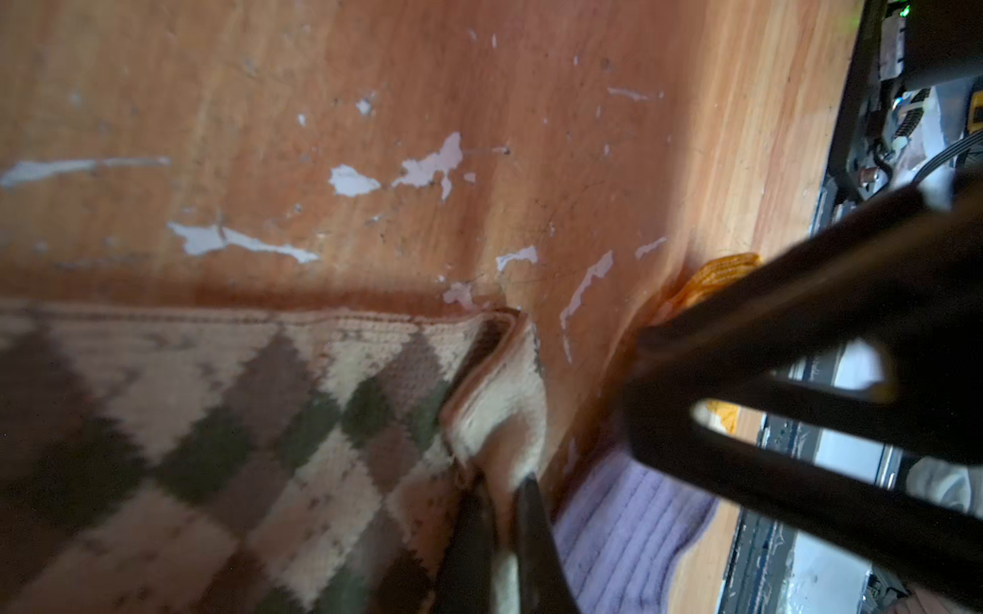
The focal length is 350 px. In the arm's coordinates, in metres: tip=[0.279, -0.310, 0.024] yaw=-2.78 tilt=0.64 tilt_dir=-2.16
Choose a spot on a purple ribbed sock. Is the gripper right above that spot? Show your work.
Purple ribbed sock: pixel (633, 519)
Where the gripper would land: (496, 495)
Error right in the image ≈ 0.062 m
Error up in the image ≈ -0.032 m
Image right, in the arm's axes = (cos(yaw), sin(yaw)) = (cos(-2.78), sin(-2.78)) = (-0.935, -0.354)
Image up, in the arm's axes = (-sin(yaw), cos(yaw)) = (0.354, -0.935)
Move = error right × image right + error up × image up = 0.062 × (-0.935, -0.354) + (-0.032) × (0.354, -0.935) = (-0.069, 0.008) m
Target = tip + move = (0.279, -0.310) + (-0.069, 0.008) = (0.210, -0.302) m
Distance to move = √((-0.069)² + 0.008²) = 0.069 m
Lined up (within 0.02 m)? 0.069 ≥ 0.02, so no
